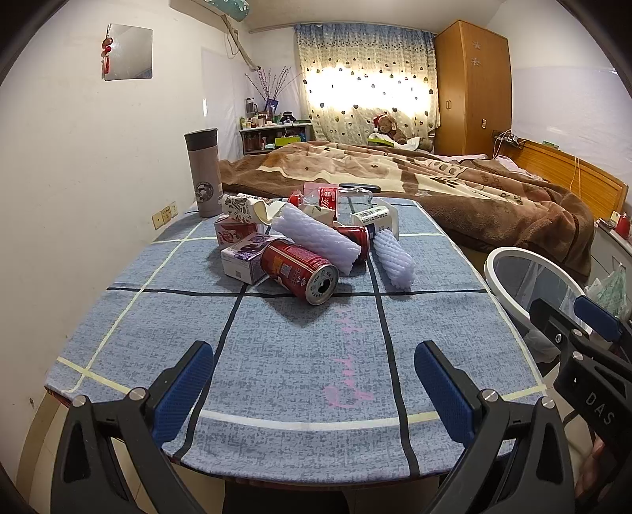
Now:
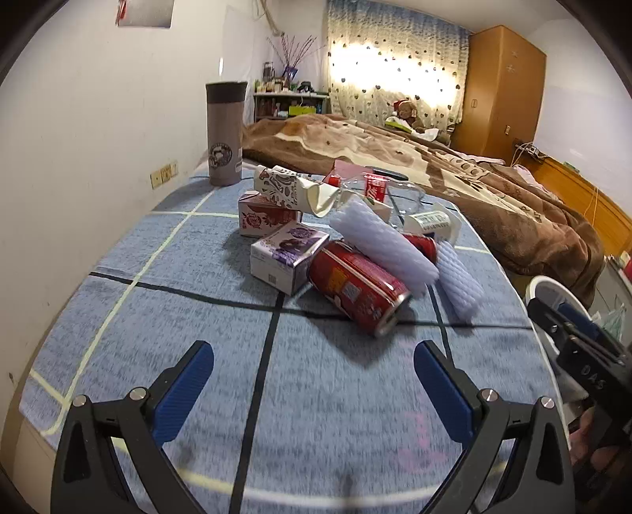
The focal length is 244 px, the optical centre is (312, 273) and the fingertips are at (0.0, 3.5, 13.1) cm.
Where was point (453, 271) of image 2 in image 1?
[388, 250]
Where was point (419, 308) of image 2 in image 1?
[357, 283]
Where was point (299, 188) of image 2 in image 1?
[249, 206]
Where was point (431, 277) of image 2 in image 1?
[352, 252]
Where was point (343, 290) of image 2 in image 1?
[281, 271]
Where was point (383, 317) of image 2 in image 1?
[308, 284]
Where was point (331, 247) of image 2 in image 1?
[274, 243]
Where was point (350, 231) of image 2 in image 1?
[285, 229]
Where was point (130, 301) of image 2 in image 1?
[138, 301]
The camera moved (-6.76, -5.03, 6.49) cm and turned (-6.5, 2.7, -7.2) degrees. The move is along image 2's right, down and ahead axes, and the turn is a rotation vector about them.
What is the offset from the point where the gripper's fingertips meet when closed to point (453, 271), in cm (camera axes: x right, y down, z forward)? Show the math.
Match in image 1: (388, 250)
Lens distortion: too large to triangulate
Depth ≈ 23.8 cm
Right of the camera ≈ 15.6 cm
Down from the camera ≈ -0.2 cm
Offset = (right, down, depth) - fingertips = (15.6, -0.2, 23.8) - (0.0, 3.5, 13.1) = (15.6, -3.7, 10.7) cm
Would the fingertips close on that exact spot? no
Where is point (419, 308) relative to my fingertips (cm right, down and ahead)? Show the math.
Match in image 1: (357, 283)
Lens distortion: too large to triangulate
Depth ≈ 22.9 cm
Right of the camera ≈ 10.8 cm
Down from the camera ≈ 3.6 cm
Offset = (right, down, depth) - fingertips = (10.8, 3.6, 22.9) - (0.0, 3.5, 13.1) = (10.8, 0.1, 9.8) cm
Would the fingertips close on that exact spot? no
